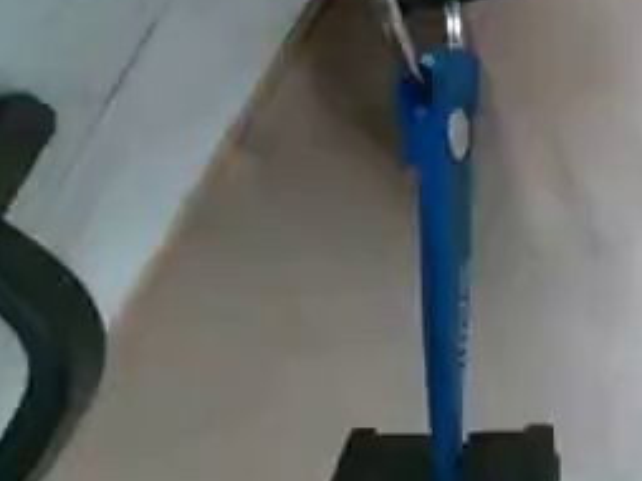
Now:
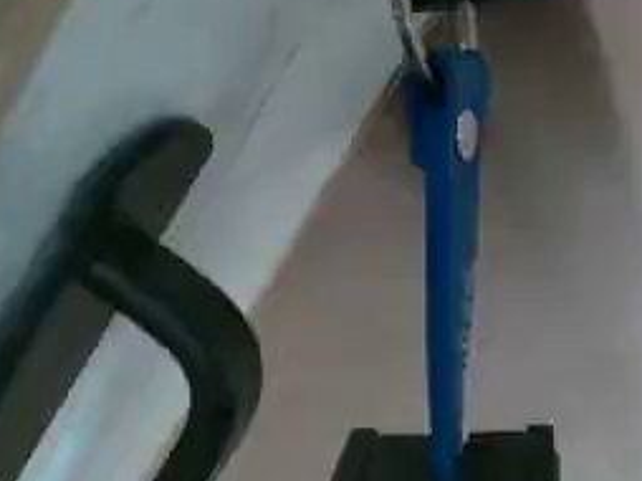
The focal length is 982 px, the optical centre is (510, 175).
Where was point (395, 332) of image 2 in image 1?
[275, 326]
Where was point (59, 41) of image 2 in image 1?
out of view
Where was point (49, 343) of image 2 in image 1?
out of view
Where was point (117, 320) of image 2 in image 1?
out of view
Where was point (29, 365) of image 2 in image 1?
out of view
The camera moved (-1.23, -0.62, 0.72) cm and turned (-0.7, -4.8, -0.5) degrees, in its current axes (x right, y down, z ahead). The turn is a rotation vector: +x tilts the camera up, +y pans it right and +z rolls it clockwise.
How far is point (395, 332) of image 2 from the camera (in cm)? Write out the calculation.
In image 1: (275, 326)
Lens distortion: small
Corrected for the turn = (275, 326) rotated by (0.7, 4.8, 0.5) degrees = (360, 310)
Parallax in x = 360 - 395 = -35 px
Pixels from centre = 360 - 510 = -150 px
Depth = (focal length * move right - pixels from centre * move ahead) / parallax = (982 * (-1.23) - (-150) * 0.72) / (-35) = (-1207.86 - (-108)) / (-35) = -1099.86 / (-35) = 31.4 cm
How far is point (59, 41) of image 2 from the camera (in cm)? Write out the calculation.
In image 1: out of view, so can't triangulate
Estimated depth ~ 10.1 cm
